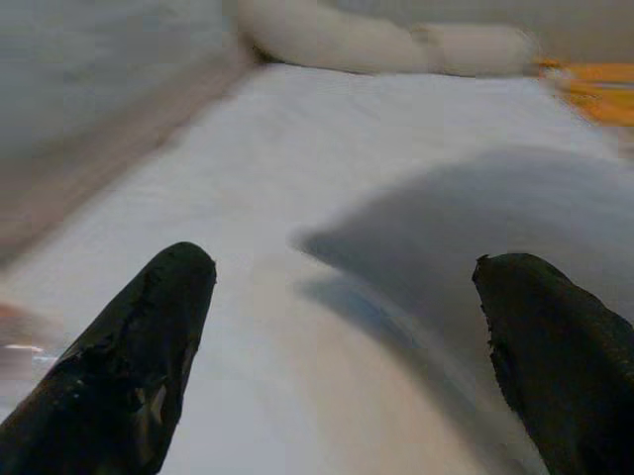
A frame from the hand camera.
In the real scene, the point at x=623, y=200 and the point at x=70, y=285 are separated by forty-two centimetres, point to point.
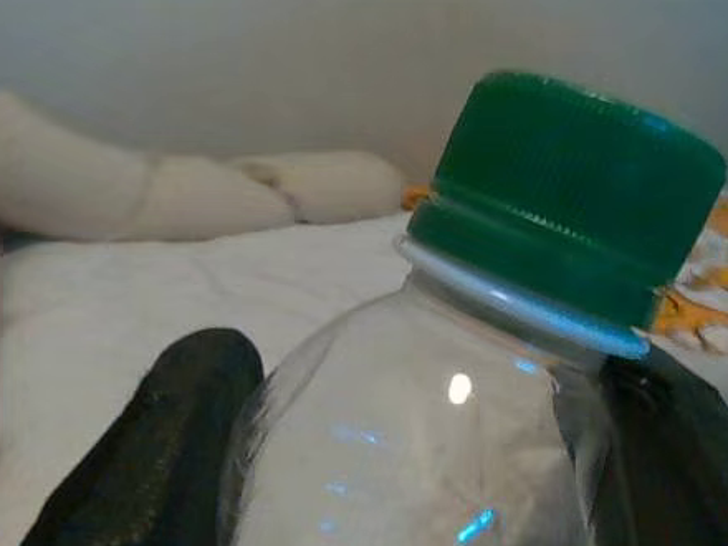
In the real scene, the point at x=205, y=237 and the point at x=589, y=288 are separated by ninety-seven centimetres, point to point.
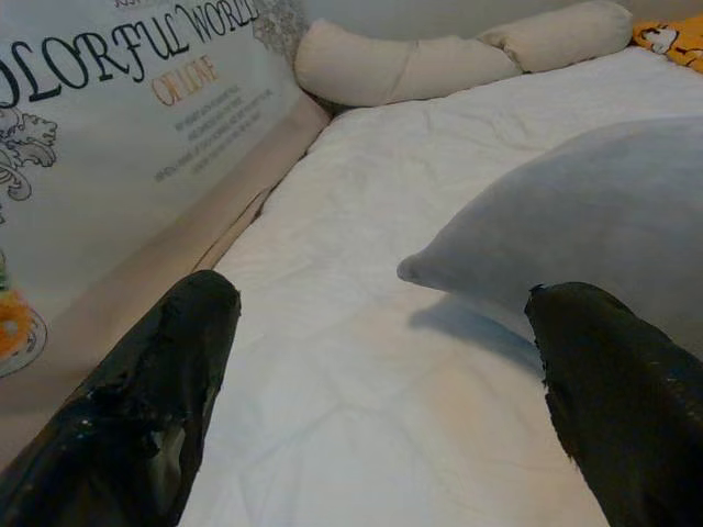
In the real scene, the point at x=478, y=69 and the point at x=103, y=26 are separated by seventy-three centimetres, point to point.
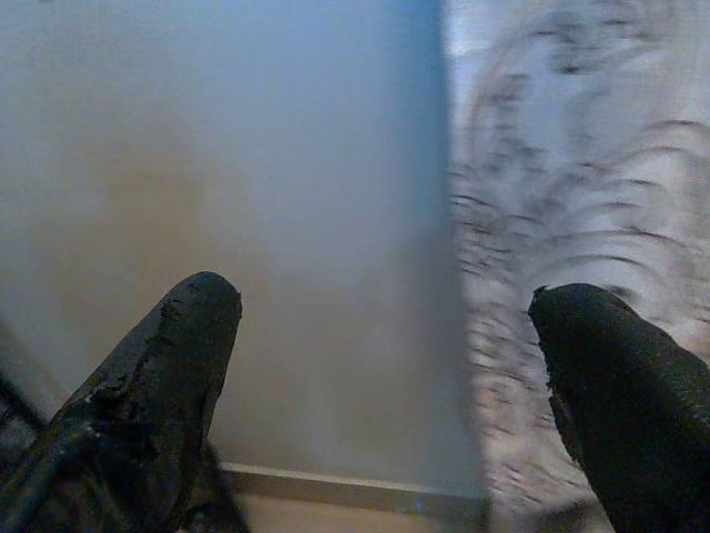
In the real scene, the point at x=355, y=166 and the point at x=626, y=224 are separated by twenty-five centimetres, point to point.
